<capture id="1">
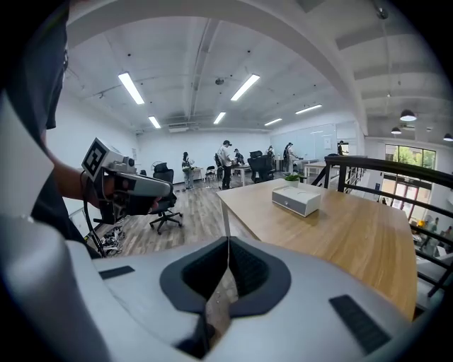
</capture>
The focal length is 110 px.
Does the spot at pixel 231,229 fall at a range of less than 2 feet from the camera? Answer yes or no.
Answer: no
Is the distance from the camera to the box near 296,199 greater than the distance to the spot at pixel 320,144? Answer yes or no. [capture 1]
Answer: no
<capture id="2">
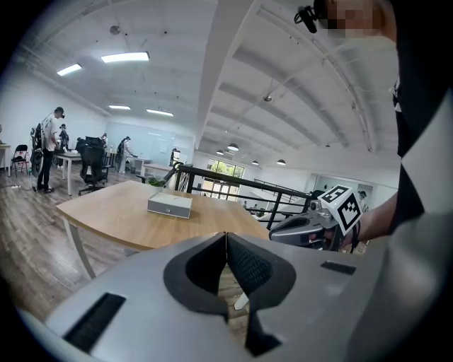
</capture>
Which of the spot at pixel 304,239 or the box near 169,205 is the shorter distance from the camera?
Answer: the spot at pixel 304,239
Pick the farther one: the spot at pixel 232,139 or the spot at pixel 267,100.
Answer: the spot at pixel 232,139
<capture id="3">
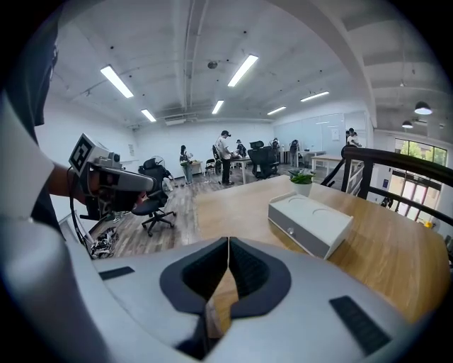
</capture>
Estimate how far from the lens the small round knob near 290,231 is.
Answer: 0.9 feet
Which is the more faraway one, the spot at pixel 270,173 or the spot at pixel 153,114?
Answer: the spot at pixel 153,114
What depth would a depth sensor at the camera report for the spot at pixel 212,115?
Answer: 15.5 feet
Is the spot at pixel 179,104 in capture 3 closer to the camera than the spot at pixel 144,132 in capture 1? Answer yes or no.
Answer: yes
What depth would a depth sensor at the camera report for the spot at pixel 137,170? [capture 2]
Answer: 14.0 feet
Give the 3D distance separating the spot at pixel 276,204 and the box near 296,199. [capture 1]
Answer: 0.5 feet
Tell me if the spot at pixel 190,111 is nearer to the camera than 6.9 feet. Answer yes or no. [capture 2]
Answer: no
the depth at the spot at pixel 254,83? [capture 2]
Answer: 7.9 feet
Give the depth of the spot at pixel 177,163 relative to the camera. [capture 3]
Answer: 15.7 feet
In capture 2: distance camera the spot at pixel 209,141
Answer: 20.7 feet
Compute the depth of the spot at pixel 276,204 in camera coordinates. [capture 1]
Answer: 2.0 feet
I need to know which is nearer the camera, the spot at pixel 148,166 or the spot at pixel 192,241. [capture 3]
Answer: the spot at pixel 192,241
